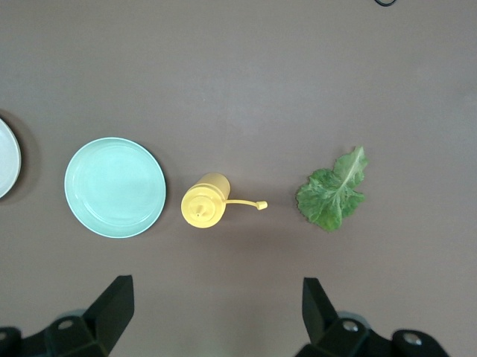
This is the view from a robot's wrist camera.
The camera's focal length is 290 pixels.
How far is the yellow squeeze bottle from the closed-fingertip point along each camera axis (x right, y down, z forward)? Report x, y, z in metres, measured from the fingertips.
(-0.041, -0.023, 0.239)
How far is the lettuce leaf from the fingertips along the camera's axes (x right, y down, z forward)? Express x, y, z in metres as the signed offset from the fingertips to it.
(0.182, -0.023, 0.392)
